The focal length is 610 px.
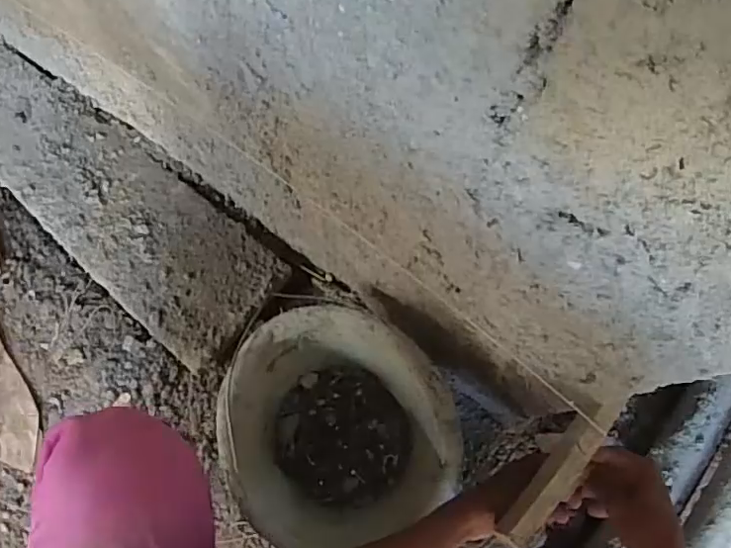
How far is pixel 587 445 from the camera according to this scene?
0.480 metres

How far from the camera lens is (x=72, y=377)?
754 mm

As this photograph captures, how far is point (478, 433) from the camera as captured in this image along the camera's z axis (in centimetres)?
75.7

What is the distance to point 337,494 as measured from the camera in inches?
27.50

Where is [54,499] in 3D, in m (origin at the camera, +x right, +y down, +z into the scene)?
(-0.194, 0.151, 0.339)

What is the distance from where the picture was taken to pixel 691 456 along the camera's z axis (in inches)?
26.45

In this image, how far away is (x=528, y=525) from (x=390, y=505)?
271mm

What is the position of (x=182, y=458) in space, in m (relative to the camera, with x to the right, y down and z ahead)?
(-0.113, 0.120, 0.367)

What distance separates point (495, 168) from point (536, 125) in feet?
0.177

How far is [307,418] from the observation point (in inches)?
28.18

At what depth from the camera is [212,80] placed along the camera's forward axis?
1.522 feet

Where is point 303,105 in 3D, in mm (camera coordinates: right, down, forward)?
(-42, -121, 426)

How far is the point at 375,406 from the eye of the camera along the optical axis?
0.719m

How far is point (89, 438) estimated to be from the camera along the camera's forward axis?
1.156 ft
